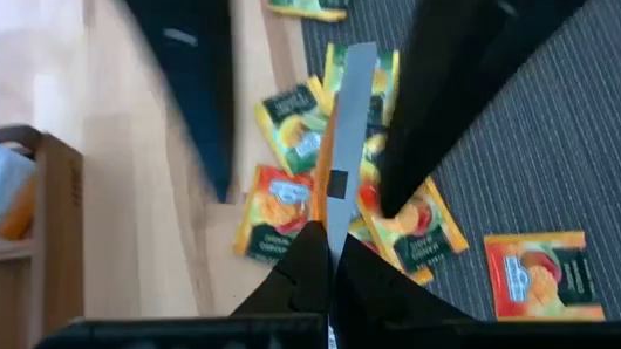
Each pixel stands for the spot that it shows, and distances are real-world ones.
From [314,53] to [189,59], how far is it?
300 millimetres

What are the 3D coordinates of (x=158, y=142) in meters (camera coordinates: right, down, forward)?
(-0.132, -0.028, 0.323)

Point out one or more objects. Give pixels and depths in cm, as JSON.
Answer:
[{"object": "sachet", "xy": [331, 213], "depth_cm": 9.0}]

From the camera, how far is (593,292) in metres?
0.288

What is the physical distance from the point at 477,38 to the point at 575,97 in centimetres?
34.6

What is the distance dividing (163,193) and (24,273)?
0.120 metres

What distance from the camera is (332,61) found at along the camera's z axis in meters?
0.347

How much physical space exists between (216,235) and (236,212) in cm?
2.4

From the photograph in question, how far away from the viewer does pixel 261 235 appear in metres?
0.295

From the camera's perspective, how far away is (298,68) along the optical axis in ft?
1.139

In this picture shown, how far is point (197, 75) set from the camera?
0.070m

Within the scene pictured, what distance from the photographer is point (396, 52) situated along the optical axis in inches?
13.85

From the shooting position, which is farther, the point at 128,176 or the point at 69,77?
the point at 69,77

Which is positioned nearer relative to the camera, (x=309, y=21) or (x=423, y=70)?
(x=423, y=70)

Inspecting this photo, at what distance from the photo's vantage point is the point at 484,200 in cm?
31.0

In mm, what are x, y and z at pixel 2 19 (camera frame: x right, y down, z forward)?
(-304, -153, 358)

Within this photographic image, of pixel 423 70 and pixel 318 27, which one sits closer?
pixel 423 70

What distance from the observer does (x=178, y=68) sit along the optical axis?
0.225ft
